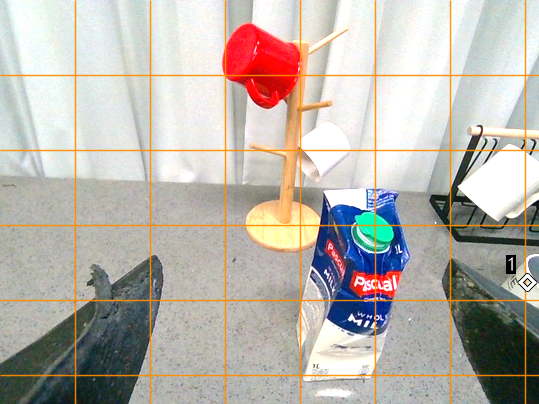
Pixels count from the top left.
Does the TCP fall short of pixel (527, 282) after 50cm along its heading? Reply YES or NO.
NO
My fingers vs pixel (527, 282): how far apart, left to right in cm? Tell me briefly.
That's 28.4cm right.
